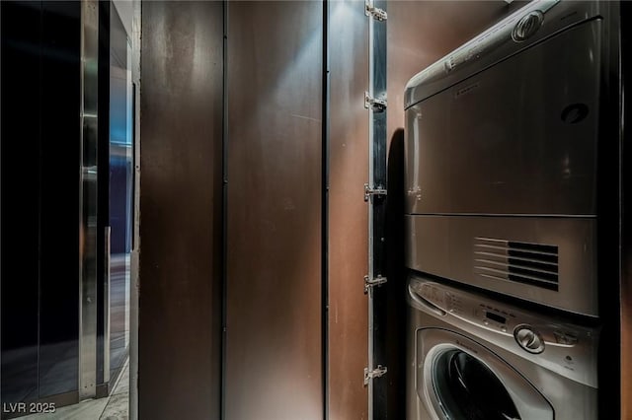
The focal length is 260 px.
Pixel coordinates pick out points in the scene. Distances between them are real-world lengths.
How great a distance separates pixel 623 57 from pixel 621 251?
18.2 inches

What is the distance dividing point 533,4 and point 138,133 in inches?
52.7

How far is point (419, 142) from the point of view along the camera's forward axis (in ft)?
3.91

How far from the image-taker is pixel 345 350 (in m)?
1.25

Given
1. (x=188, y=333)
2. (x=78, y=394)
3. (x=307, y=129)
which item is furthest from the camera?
(x=78, y=394)

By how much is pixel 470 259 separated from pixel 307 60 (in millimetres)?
1079

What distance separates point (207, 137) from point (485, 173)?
3.37 ft

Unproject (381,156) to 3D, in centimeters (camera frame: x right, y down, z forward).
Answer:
(33, -27, 133)

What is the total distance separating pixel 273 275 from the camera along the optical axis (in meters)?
1.13

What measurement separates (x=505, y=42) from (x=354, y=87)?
0.62 m

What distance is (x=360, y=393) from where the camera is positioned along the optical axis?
1.28 m

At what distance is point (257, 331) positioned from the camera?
3.59 ft

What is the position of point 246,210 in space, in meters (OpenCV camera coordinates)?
(-0.29, 0.00, 1.08)

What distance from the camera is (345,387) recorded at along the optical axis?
4.09 feet

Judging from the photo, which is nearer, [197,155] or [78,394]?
[197,155]

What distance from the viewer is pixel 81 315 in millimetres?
1476

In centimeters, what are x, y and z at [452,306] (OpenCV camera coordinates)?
(52, 37, 100)

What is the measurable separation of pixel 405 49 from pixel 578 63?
93 cm

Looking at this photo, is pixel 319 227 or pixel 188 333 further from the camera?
pixel 319 227

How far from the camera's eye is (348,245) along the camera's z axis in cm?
127

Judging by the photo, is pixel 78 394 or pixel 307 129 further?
pixel 78 394

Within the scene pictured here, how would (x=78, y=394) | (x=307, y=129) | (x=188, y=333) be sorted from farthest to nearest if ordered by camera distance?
(x=78, y=394)
(x=307, y=129)
(x=188, y=333)

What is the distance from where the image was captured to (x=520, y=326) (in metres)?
0.78
